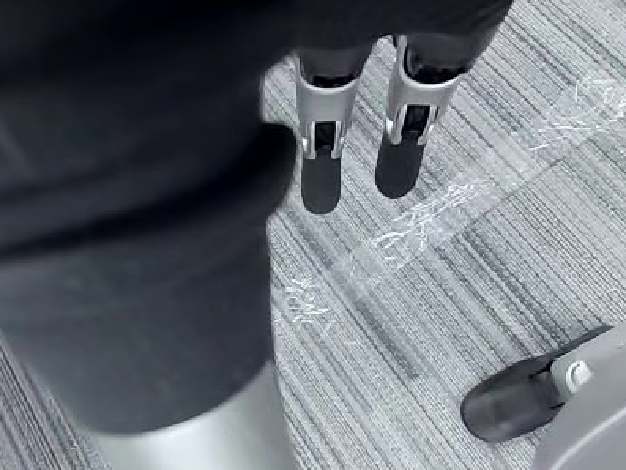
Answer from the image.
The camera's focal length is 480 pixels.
the depth at the spot at (109,295) in cm? A rough figure will do.
5
What is the depth value of the spot at (522,79) in cm? A rough figure will do.
61
Length of the straight line joining the spot at (506,265) and the spot at (380,445) in cm? A rough figure will do.
25
When you look at this photo, can you tell me which of the two, the spot at (506,265) or the spot at (443,29), is positioned farther away from the camera that took it?
spot at (506,265)
Tell me how far into the scene the spot at (380,445) sits, measured from the camera. [cm] A rough figure will do.
54
Let me know the depth of the spot at (283,361). [cm] A rough figure will do.
59
